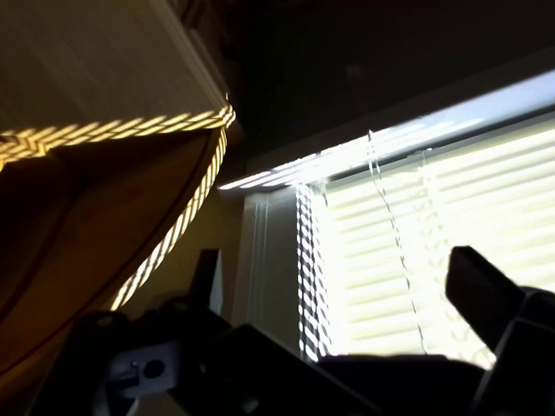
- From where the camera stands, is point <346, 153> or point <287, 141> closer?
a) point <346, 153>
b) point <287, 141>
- a
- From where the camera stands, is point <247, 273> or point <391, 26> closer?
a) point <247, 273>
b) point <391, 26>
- a
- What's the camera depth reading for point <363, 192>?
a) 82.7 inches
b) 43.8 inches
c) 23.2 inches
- c
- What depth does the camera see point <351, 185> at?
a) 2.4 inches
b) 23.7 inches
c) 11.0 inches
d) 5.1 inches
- b
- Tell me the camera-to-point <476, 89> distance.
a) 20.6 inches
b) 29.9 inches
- a
